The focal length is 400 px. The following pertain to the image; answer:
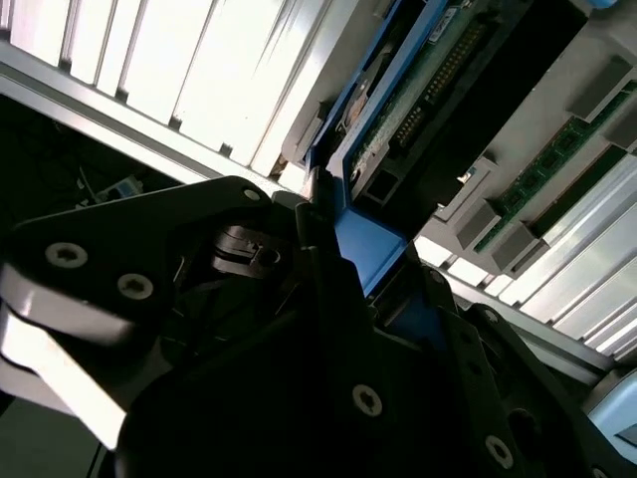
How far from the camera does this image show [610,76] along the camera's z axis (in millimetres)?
233

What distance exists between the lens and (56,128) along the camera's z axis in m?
1.127

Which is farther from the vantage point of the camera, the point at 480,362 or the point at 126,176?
the point at 126,176

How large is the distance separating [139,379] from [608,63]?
302 millimetres

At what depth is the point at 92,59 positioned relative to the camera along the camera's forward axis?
0.856 feet

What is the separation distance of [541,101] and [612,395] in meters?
0.282

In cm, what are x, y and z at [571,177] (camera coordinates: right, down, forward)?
(18.1, -4.2, 27.7)

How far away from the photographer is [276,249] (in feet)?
0.360

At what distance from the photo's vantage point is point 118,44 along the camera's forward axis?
0.839ft

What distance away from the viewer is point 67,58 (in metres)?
0.262

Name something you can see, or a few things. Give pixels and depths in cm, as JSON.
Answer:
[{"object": "disk", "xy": [418, 111], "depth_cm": 11.8}]

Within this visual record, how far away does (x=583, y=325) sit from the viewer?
1.160 ft

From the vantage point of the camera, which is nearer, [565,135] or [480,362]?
[480,362]

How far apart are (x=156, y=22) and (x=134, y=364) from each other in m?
0.251

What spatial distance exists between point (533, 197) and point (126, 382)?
0.297 m

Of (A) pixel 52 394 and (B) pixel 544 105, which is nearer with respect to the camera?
(A) pixel 52 394

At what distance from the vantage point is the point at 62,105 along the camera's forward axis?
0.276m

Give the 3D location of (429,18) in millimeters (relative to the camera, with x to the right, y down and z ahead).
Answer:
(38, -75, 134)
